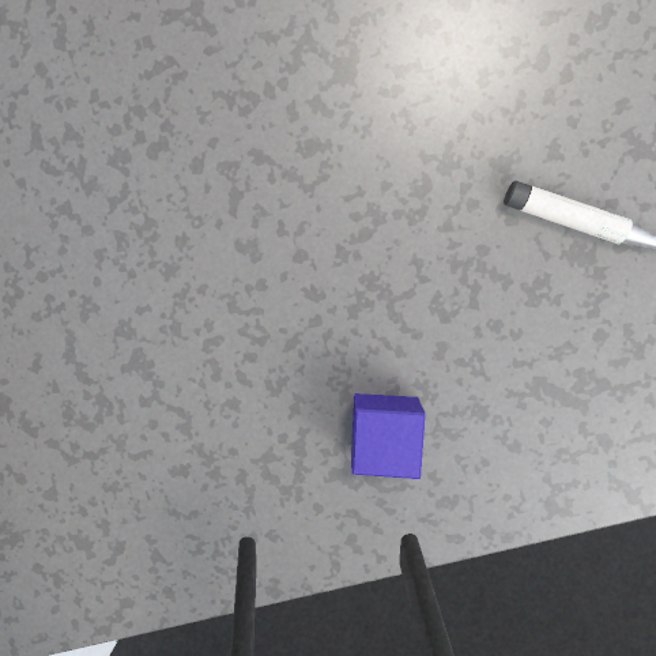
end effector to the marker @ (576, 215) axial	24.8 centimeters
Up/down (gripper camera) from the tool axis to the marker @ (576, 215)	up
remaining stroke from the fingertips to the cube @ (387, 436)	20.1 centimeters
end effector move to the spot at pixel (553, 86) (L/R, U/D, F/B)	15.5 centimeters right, 9.4 centimeters up and 28.4 centimeters forward
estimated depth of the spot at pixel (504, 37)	35.9 centimeters
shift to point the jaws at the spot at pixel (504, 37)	12.5 centimeters right and 12.1 centimeters up
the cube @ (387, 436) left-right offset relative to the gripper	5.6 centimeters right
